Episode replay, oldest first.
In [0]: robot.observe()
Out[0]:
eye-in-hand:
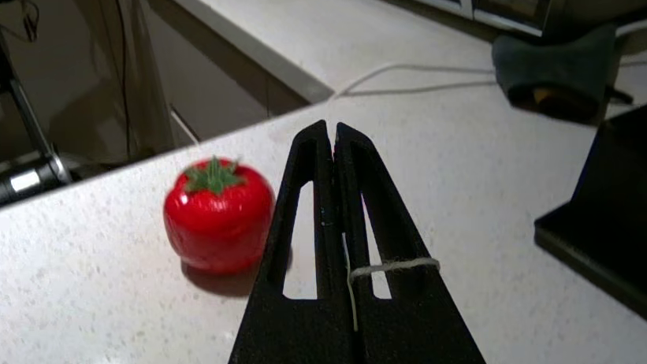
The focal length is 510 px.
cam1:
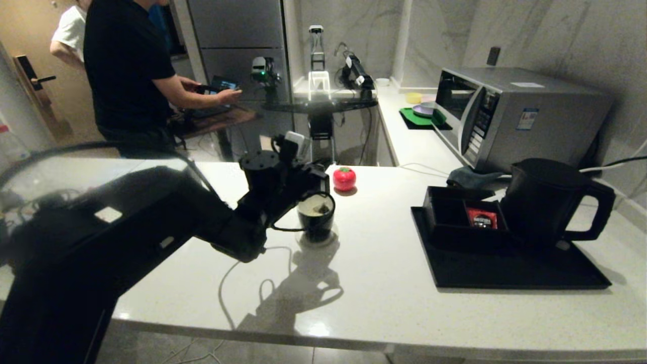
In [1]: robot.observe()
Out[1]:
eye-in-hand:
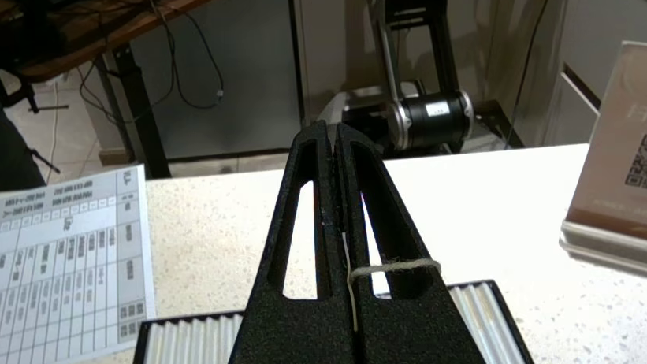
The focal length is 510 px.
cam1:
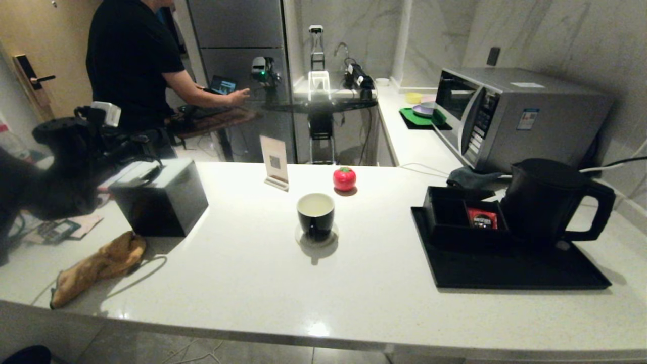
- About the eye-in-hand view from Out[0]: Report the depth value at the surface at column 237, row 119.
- About 91.3 cm.
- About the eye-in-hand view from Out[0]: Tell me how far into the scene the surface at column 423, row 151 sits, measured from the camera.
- I'd estimate 46.0 cm.
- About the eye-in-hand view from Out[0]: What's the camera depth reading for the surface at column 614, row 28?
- 56.8 cm.
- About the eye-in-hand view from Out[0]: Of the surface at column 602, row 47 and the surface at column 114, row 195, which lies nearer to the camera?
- The closer one is the surface at column 114, row 195.
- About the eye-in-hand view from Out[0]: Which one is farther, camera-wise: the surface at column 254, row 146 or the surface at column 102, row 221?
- the surface at column 254, row 146
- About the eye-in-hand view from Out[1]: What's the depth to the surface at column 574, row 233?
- 40.5 cm.
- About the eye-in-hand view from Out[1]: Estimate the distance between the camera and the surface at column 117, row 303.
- 38.1 cm from the camera.
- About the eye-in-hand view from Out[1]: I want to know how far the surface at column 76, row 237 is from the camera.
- Its depth is about 43.4 cm.
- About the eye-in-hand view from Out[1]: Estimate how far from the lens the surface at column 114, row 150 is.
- 184.7 cm.
